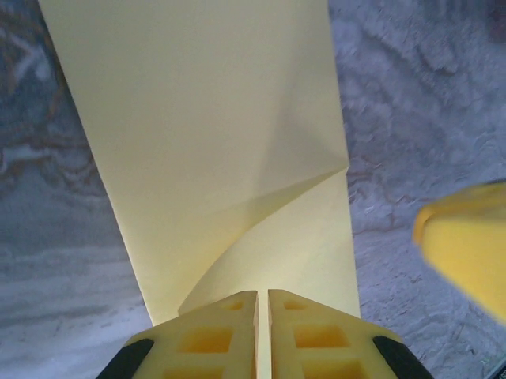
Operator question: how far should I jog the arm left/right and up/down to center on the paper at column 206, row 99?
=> Depth aside, aligning with the paper at column 206, row 99 needs a move of 0.018m left and 0.054m up.
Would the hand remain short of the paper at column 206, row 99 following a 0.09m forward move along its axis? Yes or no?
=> No.
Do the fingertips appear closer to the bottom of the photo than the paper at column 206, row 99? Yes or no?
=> Yes.
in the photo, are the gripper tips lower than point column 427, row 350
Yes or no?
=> No.
